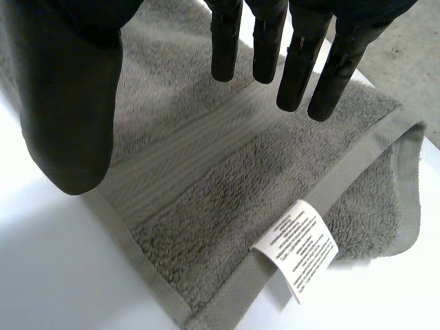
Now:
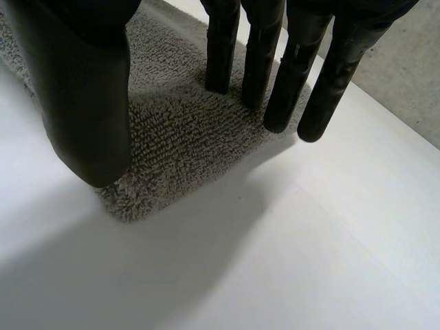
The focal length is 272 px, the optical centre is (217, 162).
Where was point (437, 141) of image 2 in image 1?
out of view
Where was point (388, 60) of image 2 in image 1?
[412, 64]
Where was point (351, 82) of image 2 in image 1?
[370, 84]
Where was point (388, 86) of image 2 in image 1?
[409, 91]
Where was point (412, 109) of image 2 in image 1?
[431, 118]
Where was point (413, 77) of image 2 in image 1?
[437, 84]
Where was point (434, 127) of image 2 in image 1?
out of view
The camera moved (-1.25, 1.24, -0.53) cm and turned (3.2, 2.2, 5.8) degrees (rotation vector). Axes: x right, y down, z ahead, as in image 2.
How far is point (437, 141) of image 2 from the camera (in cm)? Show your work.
Match in image 1: out of view, so can't triangulate
Depth by eye ≈ 60.0 cm
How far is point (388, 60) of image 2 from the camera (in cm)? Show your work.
Match in image 1: (412, 64)
Lens distortion: small
With the camera's turn undone = (412, 64) rotated by (-3.2, -2.2, -5.8) degrees = (383, 65)
Parallax in x = 383 - 388 = -5 px, too small to triangulate
Depth by eye ≈ 60.6 cm
